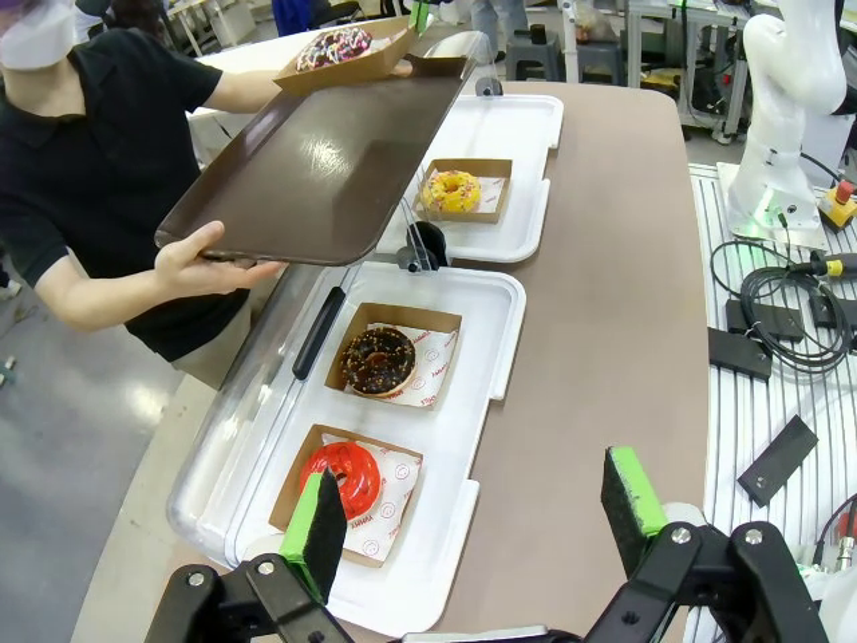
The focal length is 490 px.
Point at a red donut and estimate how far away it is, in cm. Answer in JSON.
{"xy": [352, 465], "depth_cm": 50.5}
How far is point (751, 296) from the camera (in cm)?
70.6
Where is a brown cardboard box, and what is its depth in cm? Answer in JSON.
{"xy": [372, 66], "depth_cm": 44.6}
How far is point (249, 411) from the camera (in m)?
0.400
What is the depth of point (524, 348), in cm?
58.9
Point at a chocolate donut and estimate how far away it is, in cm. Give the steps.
Pixel: (379, 361)
Endpoints: (342, 361), (414, 361)
Apparent span = 414 - 342 = 72 px
True span: about 9.1 cm
Distance = focal length * true span / apparent span = 490 * 9.1 / 72 = 61.9 cm
